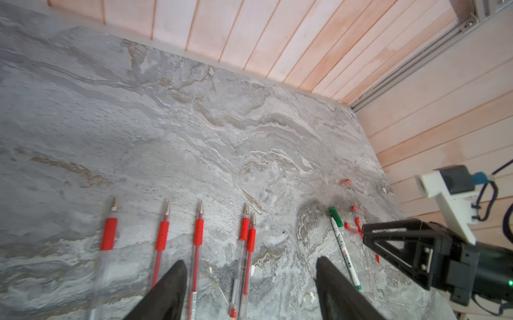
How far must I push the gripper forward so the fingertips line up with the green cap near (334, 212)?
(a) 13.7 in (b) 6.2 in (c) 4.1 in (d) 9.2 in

d

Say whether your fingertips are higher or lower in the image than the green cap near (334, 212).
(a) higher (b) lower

b

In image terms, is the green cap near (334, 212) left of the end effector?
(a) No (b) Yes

a

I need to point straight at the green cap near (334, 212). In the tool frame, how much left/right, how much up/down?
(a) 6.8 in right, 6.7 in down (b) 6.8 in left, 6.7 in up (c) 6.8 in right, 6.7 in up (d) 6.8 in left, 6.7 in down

a

